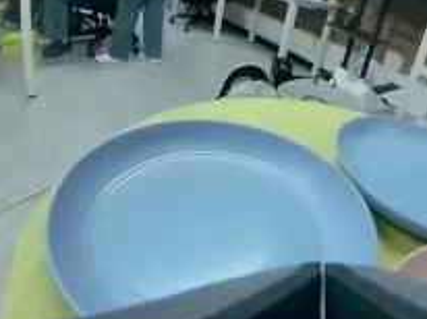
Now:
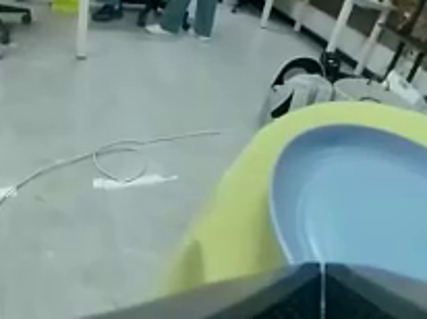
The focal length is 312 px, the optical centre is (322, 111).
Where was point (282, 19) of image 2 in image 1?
[237, 31]
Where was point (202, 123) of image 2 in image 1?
hidden
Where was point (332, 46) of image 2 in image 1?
[284, 51]
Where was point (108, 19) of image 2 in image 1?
[58, 54]
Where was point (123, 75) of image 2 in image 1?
[74, 108]
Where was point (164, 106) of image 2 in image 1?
[116, 133]
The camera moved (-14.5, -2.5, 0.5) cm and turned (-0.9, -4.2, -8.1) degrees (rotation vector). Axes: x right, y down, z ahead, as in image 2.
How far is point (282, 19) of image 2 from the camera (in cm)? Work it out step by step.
Match in image 1: (237, 31)
Lens distortion: small
With the camera's turn undone = (237, 31) rotated by (0.9, 4.2, 8.1) degrees = (273, 18)
Disparity in x = 273 − 282 = -9 px, too small to triangulate
Depth by eye ≈ 378.5 cm
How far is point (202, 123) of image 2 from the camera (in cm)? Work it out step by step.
Match in image 1: hidden, so can't triangulate
Depth by eye ≈ 148.3 cm
